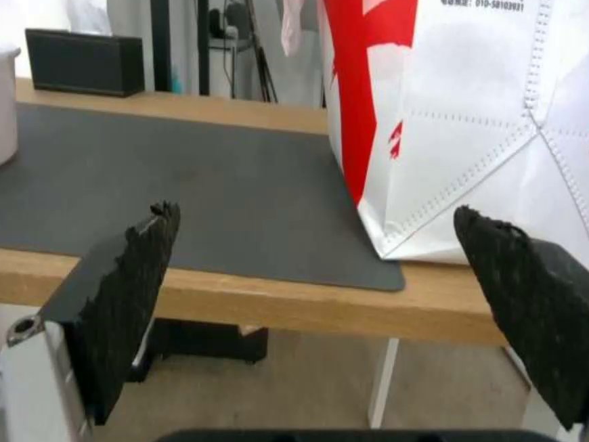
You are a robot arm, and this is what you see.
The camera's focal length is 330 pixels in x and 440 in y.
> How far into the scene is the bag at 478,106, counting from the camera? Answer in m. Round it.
0.25
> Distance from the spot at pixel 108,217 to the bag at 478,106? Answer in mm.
338
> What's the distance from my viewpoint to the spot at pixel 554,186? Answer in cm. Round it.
26
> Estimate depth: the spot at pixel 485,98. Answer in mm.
246
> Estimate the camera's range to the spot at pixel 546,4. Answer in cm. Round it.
23
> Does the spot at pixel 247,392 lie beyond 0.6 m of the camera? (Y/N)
Y
